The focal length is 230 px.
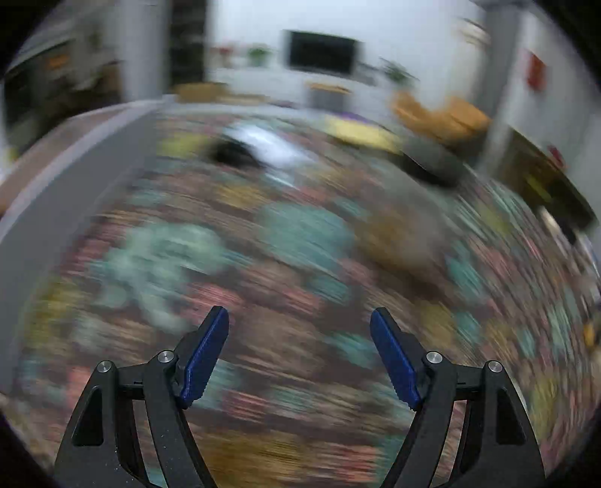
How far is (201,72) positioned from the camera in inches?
86.09

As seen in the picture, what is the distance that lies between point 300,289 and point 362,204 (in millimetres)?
155

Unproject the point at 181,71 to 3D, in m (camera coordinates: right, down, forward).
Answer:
(-1.569, -2.391, 2.157)

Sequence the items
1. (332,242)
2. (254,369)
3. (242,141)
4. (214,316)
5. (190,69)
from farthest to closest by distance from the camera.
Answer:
1. (190,69)
2. (242,141)
3. (332,242)
4. (254,369)
5. (214,316)

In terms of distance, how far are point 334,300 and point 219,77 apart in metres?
3.191

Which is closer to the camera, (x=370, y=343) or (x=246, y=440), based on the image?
(x=246, y=440)

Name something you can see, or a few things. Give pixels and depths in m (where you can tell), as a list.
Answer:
- busy patterned rug (301, 263): 0.219 m
- dark round cushion (432, 165)

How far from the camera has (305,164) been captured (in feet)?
1.121

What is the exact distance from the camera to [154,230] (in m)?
0.223

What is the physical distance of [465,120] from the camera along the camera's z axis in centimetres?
145.1

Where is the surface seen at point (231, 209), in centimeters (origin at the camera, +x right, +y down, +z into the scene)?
(-7.6, -4.5, 25.7)

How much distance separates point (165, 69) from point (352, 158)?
349.5cm

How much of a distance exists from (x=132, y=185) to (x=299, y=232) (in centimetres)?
25.9

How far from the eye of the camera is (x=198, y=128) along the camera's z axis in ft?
1.355

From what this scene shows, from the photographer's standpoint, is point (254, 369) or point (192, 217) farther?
point (192, 217)

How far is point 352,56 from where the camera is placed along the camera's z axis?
1.909 metres

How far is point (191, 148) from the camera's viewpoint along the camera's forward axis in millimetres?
352

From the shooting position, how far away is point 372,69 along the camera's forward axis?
1971mm
